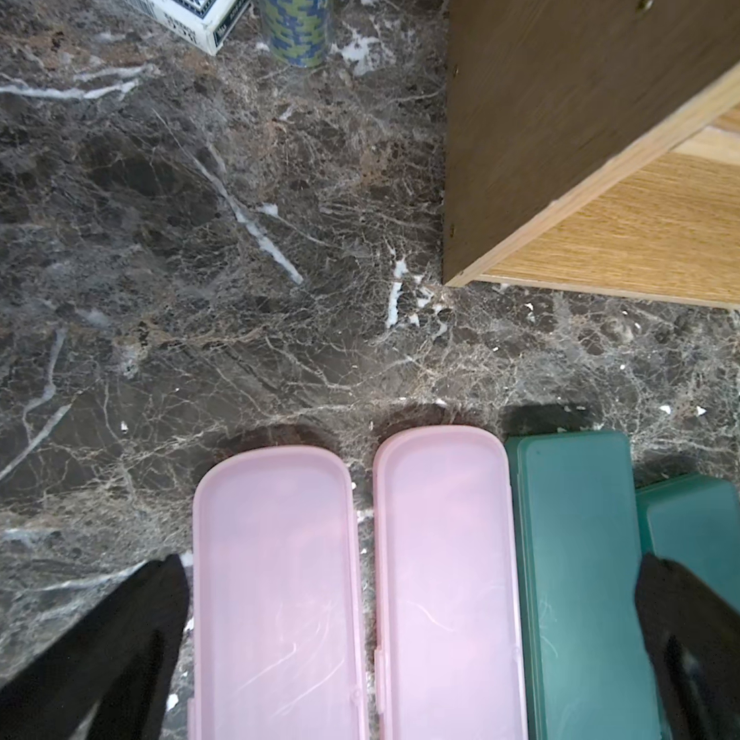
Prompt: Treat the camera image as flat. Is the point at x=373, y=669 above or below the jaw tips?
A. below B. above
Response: A. below

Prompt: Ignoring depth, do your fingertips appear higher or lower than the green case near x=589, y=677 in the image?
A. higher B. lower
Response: A. higher

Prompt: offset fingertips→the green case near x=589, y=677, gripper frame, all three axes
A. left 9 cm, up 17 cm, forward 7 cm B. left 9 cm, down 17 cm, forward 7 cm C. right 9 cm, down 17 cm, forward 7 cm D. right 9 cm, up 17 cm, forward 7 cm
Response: C. right 9 cm, down 17 cm, forward 7 cm

